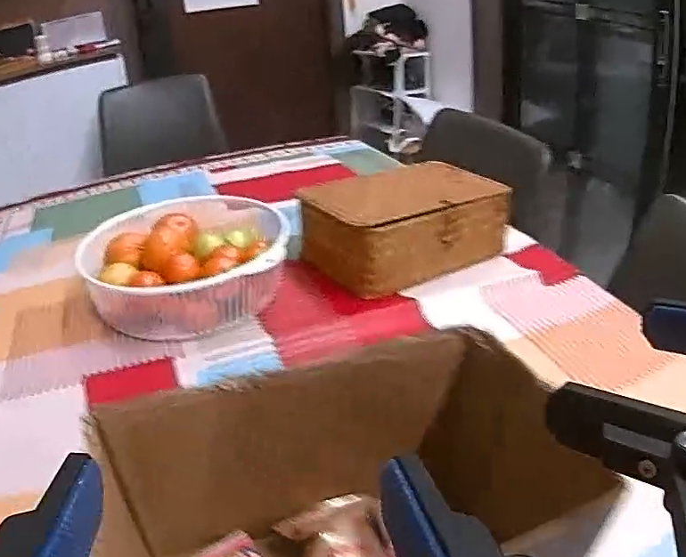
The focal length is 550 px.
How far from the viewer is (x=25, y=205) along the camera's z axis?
3.323 ft

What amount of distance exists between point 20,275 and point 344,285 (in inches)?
19.25

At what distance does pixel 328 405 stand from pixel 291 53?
240.3 cm

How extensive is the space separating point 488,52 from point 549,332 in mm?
1628

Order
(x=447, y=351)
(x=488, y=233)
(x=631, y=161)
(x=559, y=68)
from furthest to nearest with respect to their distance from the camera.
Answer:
(x=559, y=68), (x=631, y=161), (x=488, y=233), (x=447, y=351)

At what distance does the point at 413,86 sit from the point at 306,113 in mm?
592

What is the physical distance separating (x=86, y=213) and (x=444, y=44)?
1.691 meters

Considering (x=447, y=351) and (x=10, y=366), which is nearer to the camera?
(x=447, y=351)

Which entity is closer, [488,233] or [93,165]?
[488,233]

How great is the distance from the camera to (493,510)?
335 millimetres

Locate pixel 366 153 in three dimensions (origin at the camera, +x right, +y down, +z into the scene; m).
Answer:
(0.056, -0.268, 1.162)

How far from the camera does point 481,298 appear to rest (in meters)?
0.638

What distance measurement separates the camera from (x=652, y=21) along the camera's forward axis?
125.7 centimetres

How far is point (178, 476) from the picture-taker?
295 millimetres

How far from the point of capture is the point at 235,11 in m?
2.221

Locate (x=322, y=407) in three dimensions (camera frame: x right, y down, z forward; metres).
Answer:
(-0.011, 0.074, 0.309)

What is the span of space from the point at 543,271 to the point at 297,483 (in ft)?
1.609

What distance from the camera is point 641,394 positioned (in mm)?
482

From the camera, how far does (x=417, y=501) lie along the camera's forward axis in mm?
100

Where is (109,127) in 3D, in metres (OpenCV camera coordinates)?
(-0.709, -0.485, 1.553)

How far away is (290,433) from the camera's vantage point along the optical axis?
30.9 cm

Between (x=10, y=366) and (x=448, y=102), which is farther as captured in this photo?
(x=448, y=102)

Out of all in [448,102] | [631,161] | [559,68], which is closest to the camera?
[631,161]
